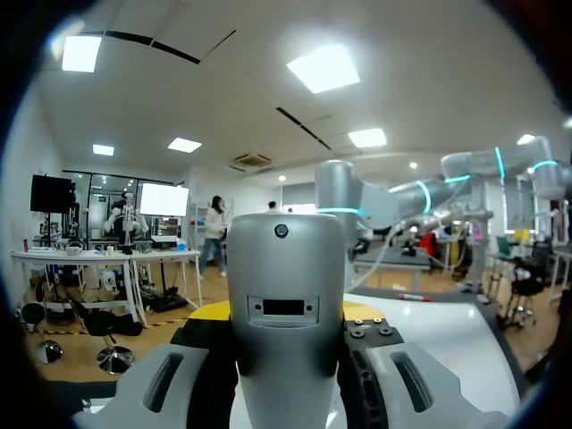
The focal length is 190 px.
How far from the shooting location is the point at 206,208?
15.360 ft

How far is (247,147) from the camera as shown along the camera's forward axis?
3.596m

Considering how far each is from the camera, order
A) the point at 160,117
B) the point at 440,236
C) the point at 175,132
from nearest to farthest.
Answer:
the point at 160,117
the point at 175,132
the point at 440,236

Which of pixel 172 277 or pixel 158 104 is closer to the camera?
pixel 158 104

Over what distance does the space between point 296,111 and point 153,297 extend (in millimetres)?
3225

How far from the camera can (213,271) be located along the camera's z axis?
12.409 ft

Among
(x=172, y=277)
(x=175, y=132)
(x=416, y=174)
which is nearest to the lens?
(x=175, y=132)

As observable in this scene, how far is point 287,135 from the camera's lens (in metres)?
3.165

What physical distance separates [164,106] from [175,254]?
205.9 cm

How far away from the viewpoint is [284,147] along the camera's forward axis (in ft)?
12.121

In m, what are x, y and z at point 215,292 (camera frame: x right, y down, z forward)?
(-1.144, 1.093, 2.600)

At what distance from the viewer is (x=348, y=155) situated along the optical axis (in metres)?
3.928

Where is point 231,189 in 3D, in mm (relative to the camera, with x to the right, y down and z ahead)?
(-1702, -914, 5274)

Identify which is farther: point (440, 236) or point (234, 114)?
point (440, 236)

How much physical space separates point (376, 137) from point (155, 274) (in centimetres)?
481.9

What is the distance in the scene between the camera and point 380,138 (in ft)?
9.631

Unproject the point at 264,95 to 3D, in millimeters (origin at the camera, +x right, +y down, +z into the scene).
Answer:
(-325, -1604, 2006)

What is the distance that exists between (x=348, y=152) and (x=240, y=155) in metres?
2.412

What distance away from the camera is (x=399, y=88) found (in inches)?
62.27

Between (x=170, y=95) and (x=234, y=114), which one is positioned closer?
(x=170, y=95)

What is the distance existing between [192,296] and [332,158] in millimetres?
3969

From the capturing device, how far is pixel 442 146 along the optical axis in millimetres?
2651

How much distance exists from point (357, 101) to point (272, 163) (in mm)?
2971
